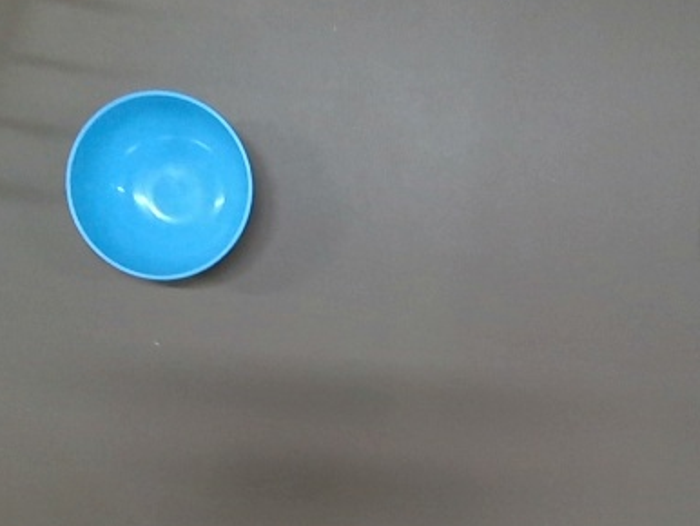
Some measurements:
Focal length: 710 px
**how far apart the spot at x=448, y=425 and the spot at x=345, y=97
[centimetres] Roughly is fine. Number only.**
27

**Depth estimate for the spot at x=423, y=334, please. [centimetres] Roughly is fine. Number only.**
56

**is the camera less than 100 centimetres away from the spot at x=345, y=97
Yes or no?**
yes

